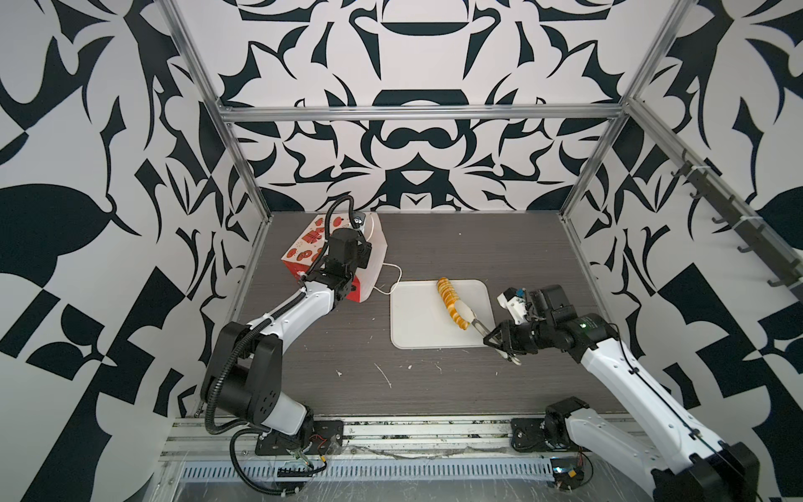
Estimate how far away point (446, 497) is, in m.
0.683
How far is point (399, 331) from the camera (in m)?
0.924
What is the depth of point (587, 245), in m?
1.177
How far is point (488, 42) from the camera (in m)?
0.821
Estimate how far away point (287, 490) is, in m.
0.677
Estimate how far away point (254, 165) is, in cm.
112.4
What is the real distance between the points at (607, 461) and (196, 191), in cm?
111.3
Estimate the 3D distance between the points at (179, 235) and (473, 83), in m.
0.891
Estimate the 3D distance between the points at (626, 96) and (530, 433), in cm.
95.4
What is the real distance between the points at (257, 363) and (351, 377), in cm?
45.5
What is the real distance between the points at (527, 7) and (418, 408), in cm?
102.0
